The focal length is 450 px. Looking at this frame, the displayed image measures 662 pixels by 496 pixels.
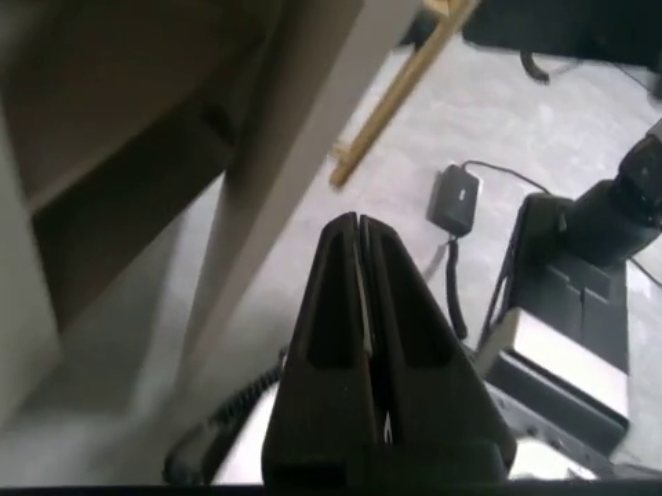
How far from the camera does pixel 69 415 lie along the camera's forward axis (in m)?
0.61

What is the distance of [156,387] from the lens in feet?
2.24

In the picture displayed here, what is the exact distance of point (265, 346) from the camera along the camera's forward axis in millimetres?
798

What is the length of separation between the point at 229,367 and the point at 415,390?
72.5 cm

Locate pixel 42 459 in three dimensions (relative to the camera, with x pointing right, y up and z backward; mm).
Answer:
(-377, -276, -574)

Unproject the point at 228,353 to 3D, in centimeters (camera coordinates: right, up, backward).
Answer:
(-17.6, -18.0, -76.4)

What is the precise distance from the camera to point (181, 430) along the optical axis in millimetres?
673

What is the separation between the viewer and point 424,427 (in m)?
0.07

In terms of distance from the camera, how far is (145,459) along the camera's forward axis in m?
0.63

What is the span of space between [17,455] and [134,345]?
0.20m

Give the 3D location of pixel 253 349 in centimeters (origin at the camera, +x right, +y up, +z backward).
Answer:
(-13.7, -17.7, -78.5)

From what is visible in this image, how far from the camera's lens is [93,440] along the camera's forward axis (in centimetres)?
61.2

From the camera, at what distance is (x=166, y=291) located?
2.493 ft

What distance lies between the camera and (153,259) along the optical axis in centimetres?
77.8
